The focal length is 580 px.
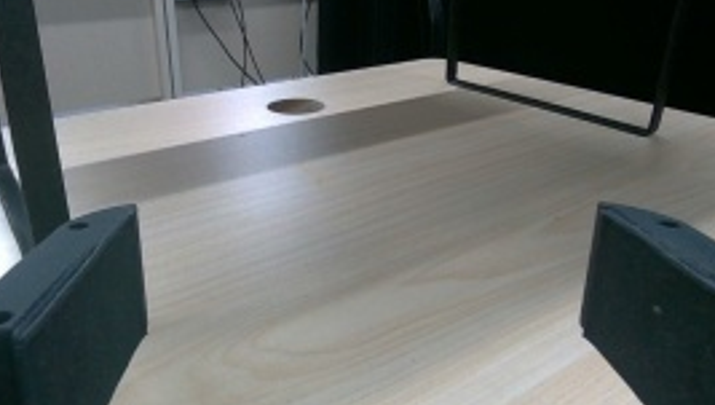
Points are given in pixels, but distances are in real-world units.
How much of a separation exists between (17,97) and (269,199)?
0.147 meters

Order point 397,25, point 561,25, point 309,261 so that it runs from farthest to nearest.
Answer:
point 397,25
point 561,25
point 309,261

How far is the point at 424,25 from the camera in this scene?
1.418 meters

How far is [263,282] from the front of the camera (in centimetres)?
22.1

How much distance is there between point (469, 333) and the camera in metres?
0.199

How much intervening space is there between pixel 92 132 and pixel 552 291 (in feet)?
1.009

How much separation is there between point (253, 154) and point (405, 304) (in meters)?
0.170

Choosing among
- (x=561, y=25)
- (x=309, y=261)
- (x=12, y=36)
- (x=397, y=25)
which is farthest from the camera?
(x=397, y=25)

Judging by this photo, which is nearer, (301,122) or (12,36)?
(12,36)

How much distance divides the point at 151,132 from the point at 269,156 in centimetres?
9.4

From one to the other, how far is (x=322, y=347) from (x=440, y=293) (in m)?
0.053

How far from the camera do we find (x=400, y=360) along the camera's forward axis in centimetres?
18.4

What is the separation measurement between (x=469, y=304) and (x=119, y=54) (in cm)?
144.1

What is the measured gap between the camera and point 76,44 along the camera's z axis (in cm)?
136.4

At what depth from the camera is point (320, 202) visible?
287mm

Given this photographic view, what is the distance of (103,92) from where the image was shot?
1.448 metres

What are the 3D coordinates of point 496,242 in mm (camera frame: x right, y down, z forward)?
(60, 17, 258)

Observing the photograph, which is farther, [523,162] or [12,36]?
[523,162]

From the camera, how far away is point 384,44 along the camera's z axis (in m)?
1.430

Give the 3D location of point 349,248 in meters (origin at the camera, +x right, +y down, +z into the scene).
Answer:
(-0.004, 0.019, 0.249)

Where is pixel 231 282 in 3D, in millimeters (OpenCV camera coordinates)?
(-48, 31, 220)

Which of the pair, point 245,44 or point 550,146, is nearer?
point 550,146

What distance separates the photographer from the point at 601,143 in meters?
0.392
